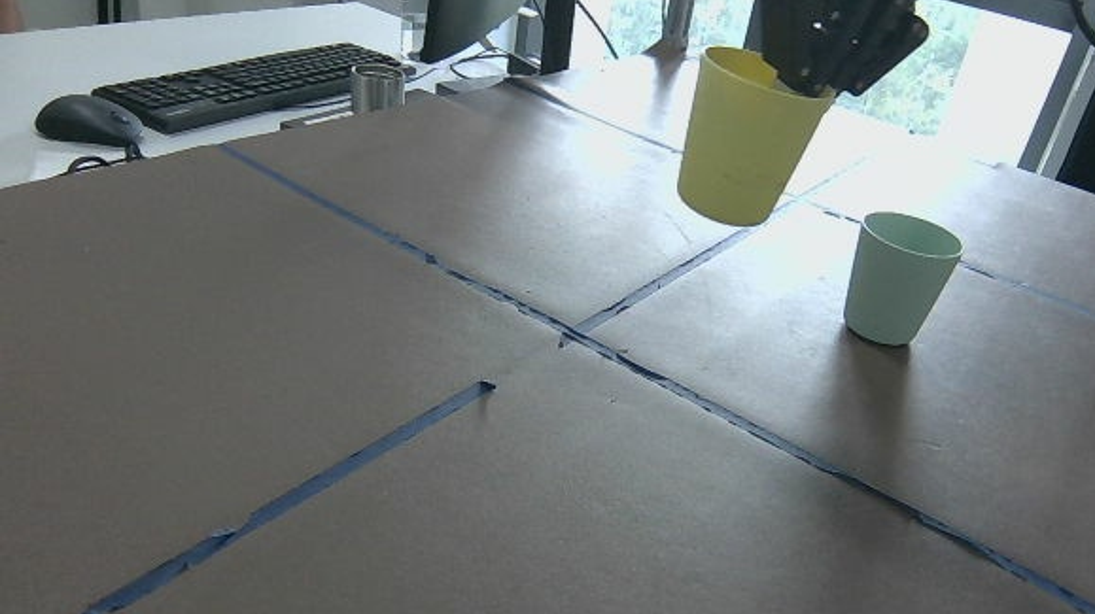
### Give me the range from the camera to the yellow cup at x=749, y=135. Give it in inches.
Close to 22.4 in.

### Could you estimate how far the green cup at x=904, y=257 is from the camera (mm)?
626 mm, roughly.

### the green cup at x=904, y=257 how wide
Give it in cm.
6.3 cm or so.

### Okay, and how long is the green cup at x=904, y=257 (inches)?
It's 4.0 in long.

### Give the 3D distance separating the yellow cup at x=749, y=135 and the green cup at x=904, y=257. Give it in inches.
My estimate is 6.0 in.

